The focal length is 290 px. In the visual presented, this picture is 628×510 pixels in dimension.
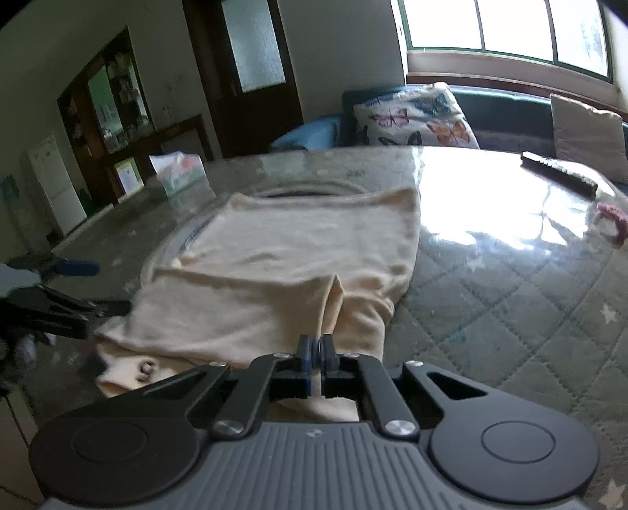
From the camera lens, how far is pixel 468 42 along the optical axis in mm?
1633

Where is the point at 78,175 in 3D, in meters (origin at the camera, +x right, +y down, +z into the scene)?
(-3.723, -1.529, 3.330)

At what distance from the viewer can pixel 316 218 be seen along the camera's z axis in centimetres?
36.1

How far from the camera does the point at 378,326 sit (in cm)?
18.9

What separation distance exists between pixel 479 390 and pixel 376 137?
5.048ft

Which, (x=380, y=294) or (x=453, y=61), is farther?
(x=453, y=61)

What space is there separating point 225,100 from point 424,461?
9.299 feet

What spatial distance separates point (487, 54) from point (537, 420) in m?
2.722

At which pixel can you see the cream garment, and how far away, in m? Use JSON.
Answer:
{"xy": [298, 251], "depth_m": 0.309}

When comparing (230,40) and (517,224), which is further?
(230,40)

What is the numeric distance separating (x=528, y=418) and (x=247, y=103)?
107.30 inches

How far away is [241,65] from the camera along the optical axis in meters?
2.112

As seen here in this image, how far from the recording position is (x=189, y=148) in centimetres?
242.6

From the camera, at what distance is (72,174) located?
3.219 meters

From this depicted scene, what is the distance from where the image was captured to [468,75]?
160.4cm

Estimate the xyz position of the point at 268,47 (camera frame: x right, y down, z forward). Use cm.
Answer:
(-38.4, -192.0, 193.6)

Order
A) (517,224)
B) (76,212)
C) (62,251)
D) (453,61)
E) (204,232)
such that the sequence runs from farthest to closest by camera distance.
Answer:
(76,212) > (453,61) > (62,251) > (204,232) > (517,224)

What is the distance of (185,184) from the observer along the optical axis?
61.0 cm
